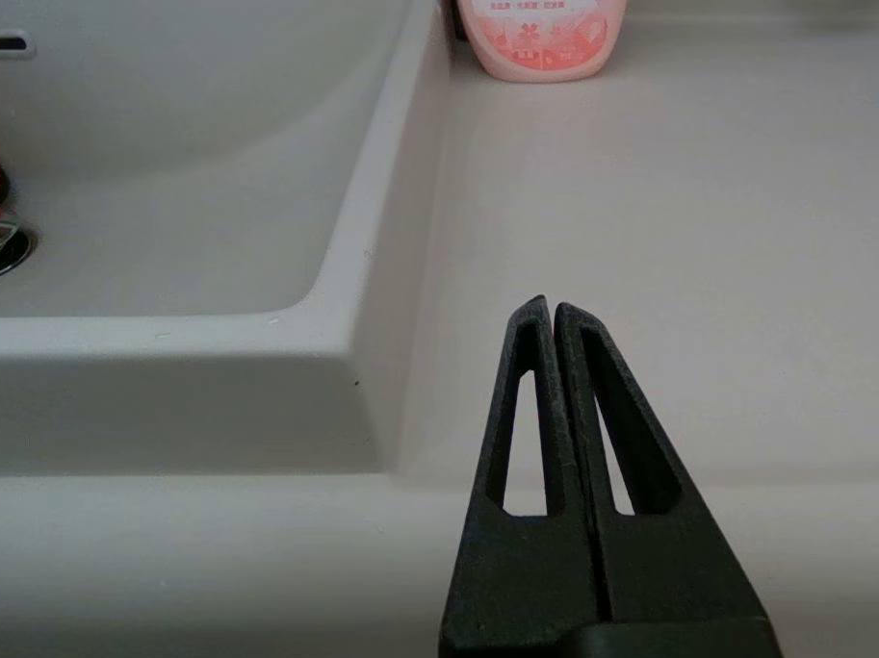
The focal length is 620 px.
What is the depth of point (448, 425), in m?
0.22
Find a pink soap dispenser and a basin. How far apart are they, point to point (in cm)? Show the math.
Pink soap dispenser: at (541, 39), depth ≈ 38.6 cm
Basin: at (212, 128), depth ≈ 41.9 cm
Difference across the image ≈ 22.6 cm
Depth difference = 41.9 - 38.6 = 3.3 cm
Distance = sqrt(difference across the image^2 + depth difference^2) = sqrt(22.6^2 + 3.3^2) = 22.8 cm
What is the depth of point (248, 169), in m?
0.42
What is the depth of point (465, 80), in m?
0.40
